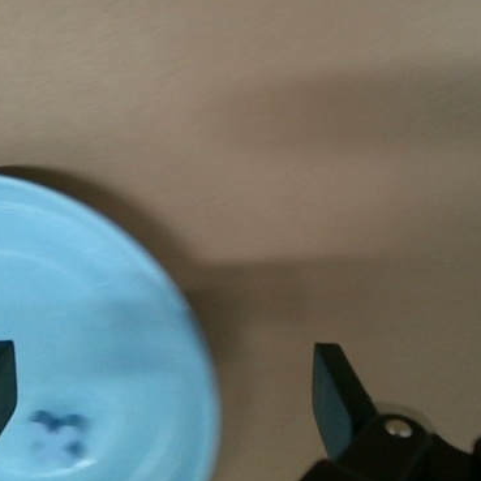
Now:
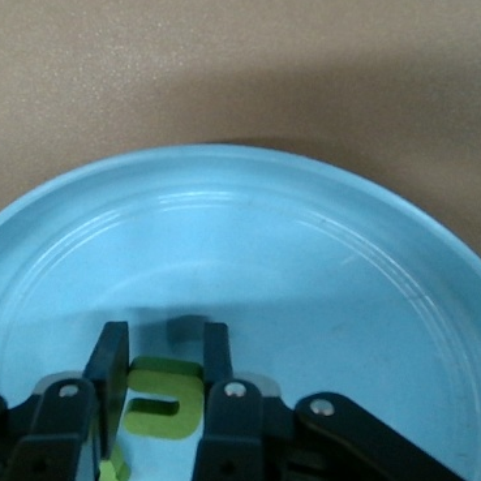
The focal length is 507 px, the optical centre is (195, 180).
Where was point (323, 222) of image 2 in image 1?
[67, 224]
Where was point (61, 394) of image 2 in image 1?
on the gripper
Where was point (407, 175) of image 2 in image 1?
[131, 192]
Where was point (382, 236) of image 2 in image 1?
[102, 235]
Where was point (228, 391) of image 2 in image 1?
on the gripper
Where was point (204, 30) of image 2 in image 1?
out of view
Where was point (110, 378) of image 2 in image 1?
on the gripper
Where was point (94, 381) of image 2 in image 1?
on the gripper
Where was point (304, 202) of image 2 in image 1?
[50, 211]
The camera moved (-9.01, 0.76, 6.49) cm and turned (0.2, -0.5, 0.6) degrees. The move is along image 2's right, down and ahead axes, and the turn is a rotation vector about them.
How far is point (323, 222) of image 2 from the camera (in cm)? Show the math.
In image 1: (67, 224)
Lens distortion: small
Without the rotation = (67, 224) rotated by (-0.2, 0.5, -0.6) degrees = (72, 227)
Shift in x = 72 - 323 = -251 px
Pixels from centre = 72 - 195 = -123 px
Depth = (focal length * move right - pixels from centre * move ahead) / shift = (507 * (-9.01) - (-123) * 6.49) / (-251) = (-4568.07 - (-798.27)) / (-251) = -3769.8 / (-251) = 15.0 cm
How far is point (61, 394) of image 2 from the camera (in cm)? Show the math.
In image 1: it moves with the camera, so can't triangulate
Depth: about 11.7 cm
